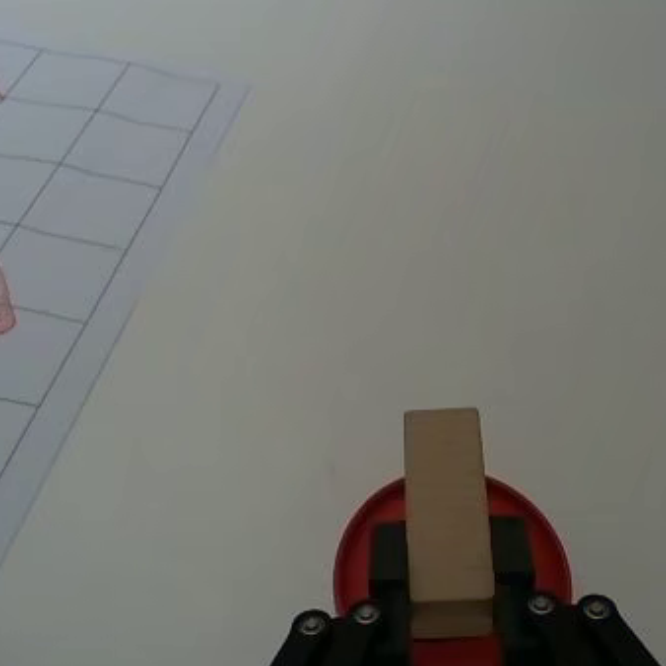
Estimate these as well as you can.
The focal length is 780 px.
need width of the stamp near 448,507
Report lengths in centimetres. Reply in plain English.
Close to 1.7 cm.
Length of the stamp near 448,507? Report lengths in centimetres. Reply in plain English.
4.9 cm.
Can you tell how far the stamp near 448,507 is from the camera? Report lengths in centimetres. Reply in plain English.
Maybe 16.8 cm.
